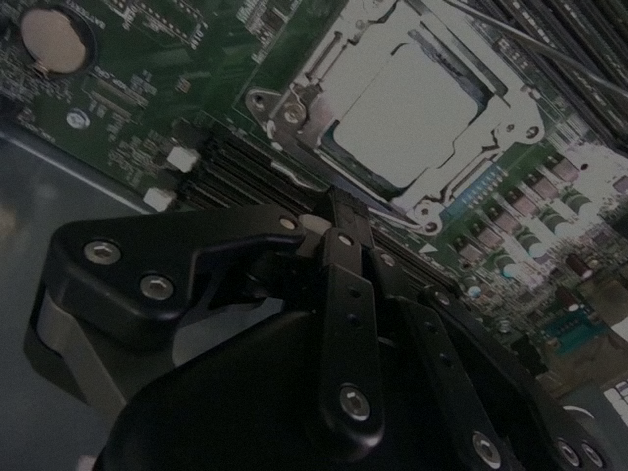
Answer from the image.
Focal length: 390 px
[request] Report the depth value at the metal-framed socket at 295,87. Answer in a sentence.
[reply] The metal-framed socket at 295,87 has a depth from the camera of 142 mm.
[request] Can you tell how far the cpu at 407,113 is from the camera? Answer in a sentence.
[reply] The cpu at 407,113 appears at a camera distance of 144 mm.
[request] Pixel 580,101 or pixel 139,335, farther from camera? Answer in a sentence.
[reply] Of pixel 580,101 and pixel 139,335, the one farther from the camera is pixel 580,101.
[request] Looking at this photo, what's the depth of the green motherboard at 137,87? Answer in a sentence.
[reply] The green motherboard at 137,87 appears at a camera distance of 144 mm.
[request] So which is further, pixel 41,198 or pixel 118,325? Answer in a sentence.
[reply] Between pixel 41,198 and pixel 118,325, the more distant from the lens is pixel 41,198.
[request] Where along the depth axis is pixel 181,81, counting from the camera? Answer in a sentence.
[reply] From the viewpoint of this photo, pixel 181,81 is 143 mm away.
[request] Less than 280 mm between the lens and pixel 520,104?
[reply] yes
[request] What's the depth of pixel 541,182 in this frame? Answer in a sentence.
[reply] The camera is separated from pixel 541,182 by 163 mm.
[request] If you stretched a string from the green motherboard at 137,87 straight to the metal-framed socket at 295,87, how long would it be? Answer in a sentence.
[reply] The segment joining the green motherboard at 137,87 and the metal-framed socket at 295,87 has a length of 59 mm.
